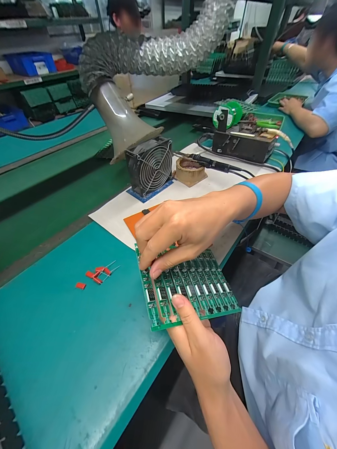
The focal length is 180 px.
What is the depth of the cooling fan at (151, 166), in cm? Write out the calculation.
Edges: (148, 140), (147, 194)
Real size: about 14.2 cm
Size in pixels = sqrt((148 - 147)^2 + (194 - 140)^2) = 54 px
Depth = focal length * real size / size in pixels = 180 * 14.2 / 54 = 47.3 cm
